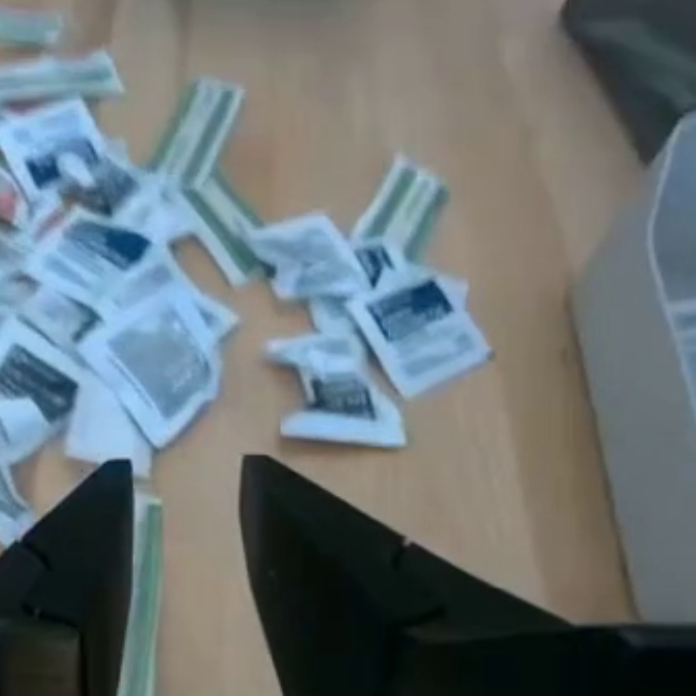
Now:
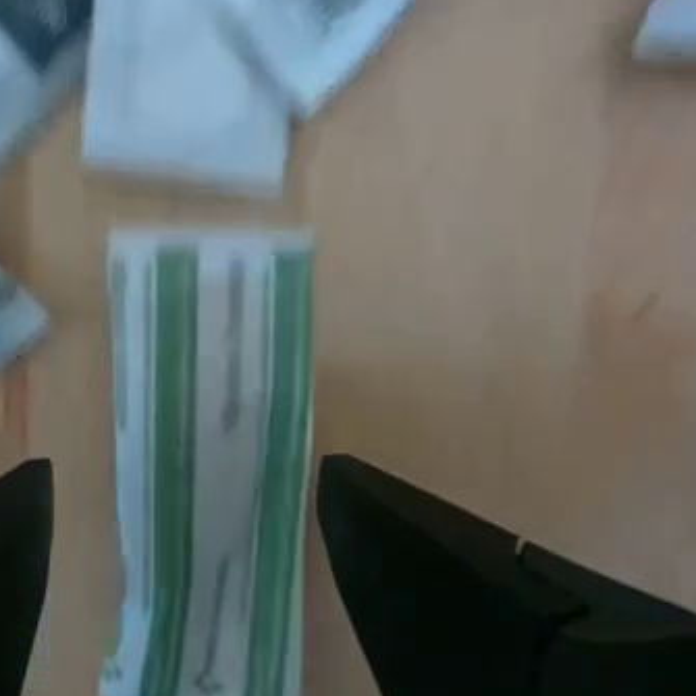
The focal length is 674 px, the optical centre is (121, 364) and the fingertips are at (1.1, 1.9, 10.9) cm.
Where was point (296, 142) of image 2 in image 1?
[155, 457]
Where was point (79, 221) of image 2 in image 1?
[59, 482]
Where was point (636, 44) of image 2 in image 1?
[283, 431]
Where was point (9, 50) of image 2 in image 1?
[40, 412]
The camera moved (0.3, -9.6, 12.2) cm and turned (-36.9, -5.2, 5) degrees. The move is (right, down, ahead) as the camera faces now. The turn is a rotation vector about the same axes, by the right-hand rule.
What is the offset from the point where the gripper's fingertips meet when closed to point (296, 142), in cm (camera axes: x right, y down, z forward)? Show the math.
Same point in image 1: (155, 457)
Lens distortion: small
Without the rotation = (155, 457) rotated by (36.9, 5.2, -5) degrees = (216, -19)
Shift in y = -19 - 142 = -161 px
Pixels from centre = -19 - 364 = -383 px
Depth = (focal length * move down - pixels from centre * move ahead) / shift = (674 * (-9.6) - (-383) * 12.2) / (-161) = (-6470.4 - (-4672.6)) / (-161) = -1797.8 / (-161) = 11.2 cm
Right of the camera = (x - centre x) * depth / focal length = (296 - 121) * 11.2 / 674 = 2.9 cm
Down from the camera = (y - centre y) * depth / focal length = (142 - 364) * 11.2 / 674 = -3.7 cm
Offset = (right, down, depth) - fingertips = (2.9, -3.7, 11.2) - (1.1, 1.9, 10.9) = (1.8, -5.6, 0.3) cm
Between the fingers? no
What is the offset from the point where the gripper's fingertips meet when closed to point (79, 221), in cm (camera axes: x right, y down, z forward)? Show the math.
Same point in image 1: (59, 482)
Lens distortion: small
Without the rotation = (59, 482) rotated by (36.9, 5.2, -5) degrees = (110, 25)
Shift in y = 25 - 221 = -196 px
Pixels from centre = 25 - 364 = -339 px
Depth = (focal length * move down - pixels from centre * move ahead) / shift = (674 * (-9.6) - (-339) * 12.2) / (-196) = (-6470.4 - (-4135.8)) / (-196) = -2334.6 / (-196) = 11.9 cm
Right of the camera = (x - centre x) * depth / focal length = (79 - 121) * 11.9 / 674 = -0.7 cm
Down from the camera = (y - centre y) * depth / focal length = (221 - 364) * 11.9 / 674 = -2.5 cm
Offset = (right, down, depth) - fingertips = (-0.7, -2.5, 11.9) - (1.1, 1.9, 10.9) = (-1.8, -4.4, 1.0) cm
Between the fingers? no
